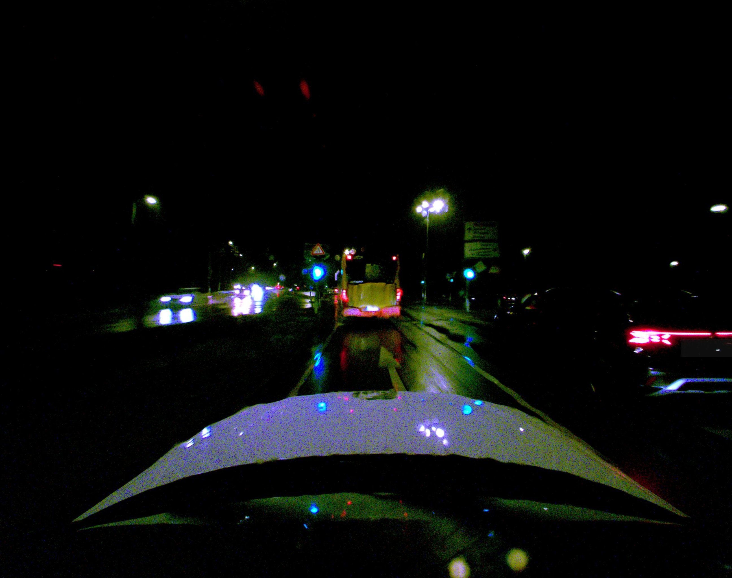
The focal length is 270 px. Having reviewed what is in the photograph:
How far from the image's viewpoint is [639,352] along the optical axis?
3125mm

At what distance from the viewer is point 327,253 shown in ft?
54.1

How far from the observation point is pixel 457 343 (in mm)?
7390

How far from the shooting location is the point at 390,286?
36.9 feet

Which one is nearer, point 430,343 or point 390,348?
point 430,343

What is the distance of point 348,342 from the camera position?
1099 centimetres

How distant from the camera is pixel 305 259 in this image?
16330 millimetres

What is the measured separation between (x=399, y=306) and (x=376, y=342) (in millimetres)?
1729

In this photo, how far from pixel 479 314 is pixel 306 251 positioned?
10.4m

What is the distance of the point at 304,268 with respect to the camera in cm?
1665

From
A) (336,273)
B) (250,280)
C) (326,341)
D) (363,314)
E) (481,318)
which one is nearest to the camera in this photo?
(250,280)

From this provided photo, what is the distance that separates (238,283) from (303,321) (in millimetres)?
5975

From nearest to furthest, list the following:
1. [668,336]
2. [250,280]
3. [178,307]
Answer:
1. [668,336]
2. [250,280]
3. [178,307]

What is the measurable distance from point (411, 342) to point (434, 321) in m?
4.83

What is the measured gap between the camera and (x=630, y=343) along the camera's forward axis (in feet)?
10.5

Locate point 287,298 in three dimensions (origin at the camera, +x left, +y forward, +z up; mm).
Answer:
(1919, 6294, -251)

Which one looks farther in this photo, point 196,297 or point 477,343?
point 196,297

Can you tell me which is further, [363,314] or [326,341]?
[363,314]

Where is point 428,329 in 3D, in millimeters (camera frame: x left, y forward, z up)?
(-2029, 9732, -1483)

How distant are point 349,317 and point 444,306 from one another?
439 inches

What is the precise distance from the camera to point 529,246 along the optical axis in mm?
16422

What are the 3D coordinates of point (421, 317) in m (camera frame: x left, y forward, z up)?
(-2.53, 13.82, -1.51)

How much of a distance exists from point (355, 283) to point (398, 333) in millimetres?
2670
